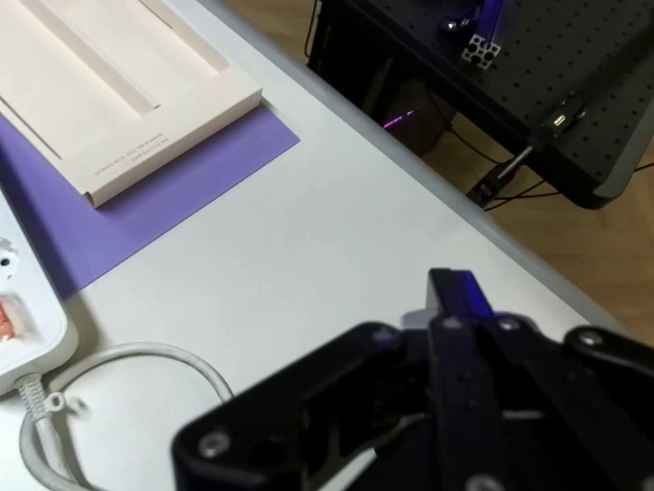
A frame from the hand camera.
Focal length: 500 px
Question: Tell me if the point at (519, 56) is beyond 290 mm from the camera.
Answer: Yep.

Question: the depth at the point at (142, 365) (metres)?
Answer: Approximately 0.367 m.

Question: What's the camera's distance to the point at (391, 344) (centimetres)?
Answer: Approximately 11.6 cm.

